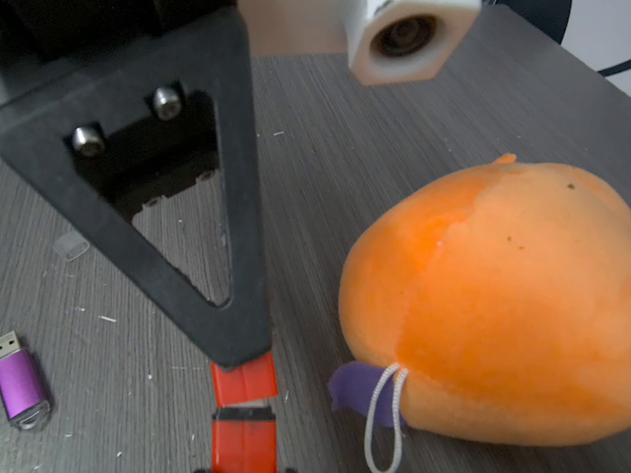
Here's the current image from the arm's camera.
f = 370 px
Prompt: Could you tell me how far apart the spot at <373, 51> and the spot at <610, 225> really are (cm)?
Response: They're about 10.1 centimeters apart.

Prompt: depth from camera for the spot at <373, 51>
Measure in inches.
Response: Roughly 5.0 inches from the viewpoint.

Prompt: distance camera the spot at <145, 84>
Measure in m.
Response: 0.084 meters, roughly.

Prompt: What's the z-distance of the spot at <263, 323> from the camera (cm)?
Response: It's about 9.2 centimeters away.

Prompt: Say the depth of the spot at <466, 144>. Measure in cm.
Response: The spot at <466, 144> sits about 36.3 centimeters away.

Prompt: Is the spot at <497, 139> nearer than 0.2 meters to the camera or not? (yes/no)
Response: no

